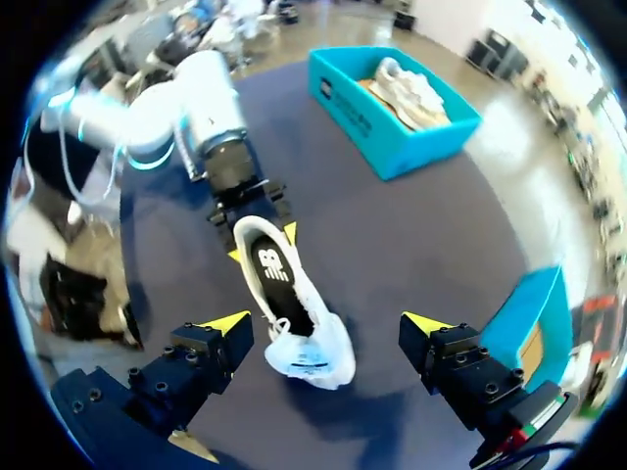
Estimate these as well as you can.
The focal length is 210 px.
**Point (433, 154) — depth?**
Around 39.5 centimetres.

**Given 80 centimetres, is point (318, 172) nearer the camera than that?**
Yes.

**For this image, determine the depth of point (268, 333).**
31.8 centimetres or so.

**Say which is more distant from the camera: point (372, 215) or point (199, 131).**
I think point (372, 215).

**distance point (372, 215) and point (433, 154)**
Around 21.4 centimetres, point to point.

